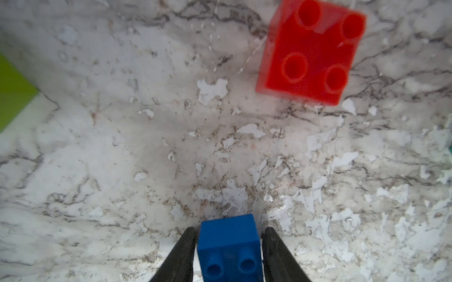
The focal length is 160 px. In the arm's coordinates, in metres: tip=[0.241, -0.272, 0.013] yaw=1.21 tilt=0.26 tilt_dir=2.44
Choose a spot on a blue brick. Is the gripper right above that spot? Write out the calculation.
Blue brick: pixel (228, 246)
Spot straight below the gripper: (228, 233)
Gap right in the picture ≈ -0.001 m
Gap up in the picture ≈ 0.009 m (measured in the arm's xy plane; from this camera angle, the point appears below the landing spot)
Picture right, in the arm's axes = (cos(yaw), sin(yaw)) = (cos(1.21), sin(1.21)) = (0.353, 0.936)
Picture up, in the arm's axes = (-sin(yaw), cos(yaw)) = (-0.936, 0.353)
Move = gap right * picture right + gap up * picture up = -0.001 * (0.353, 0.936) + 0.009 * (-0.936, 0.353) = (-0.009, 0.002) m
Target = tip + move = (0.241, -0.272) + (-0.009, 0.002) = (0.232, -0.270) m
Length of the move = sqrt((-0.009)^2 + 0.002^2) = 0.009 m
Lined up (within 0.02 m)? 0.009 < 0.02, so yes
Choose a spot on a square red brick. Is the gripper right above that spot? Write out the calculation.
Square red brick: pixel (310, 53)
Spot straight below the gripper: (228, 233)
Gap right in the picture ≈ 0.029 m
Gap up in the picture ≈ 0.089 m
Picture right, in the arm's axes = (cos(yaw), sin(yaw)) = (cos(1.21), sin(1.21)) = (0.353, 0.936)
Picture up, in the arm's axes = (-sin(yaw), cos(yaw)) = (-0.936, 0.353)
Move = gap right * picture right + gap up * picture up = 0.029 * (0.353, 0.936) + 0.089 * (-0.936, 0.353) = (-0.073, 0.059) m
Target = tip + move = (0.241, -0.272) + (-0.073, 0.059) = (0.168, -0.213) m
Length of the move = sqrt((-0.073)^2 + 0.059^2) = 0.094 m
Lined up (within 0.02 m)? 0.094 >= 0.02, so no
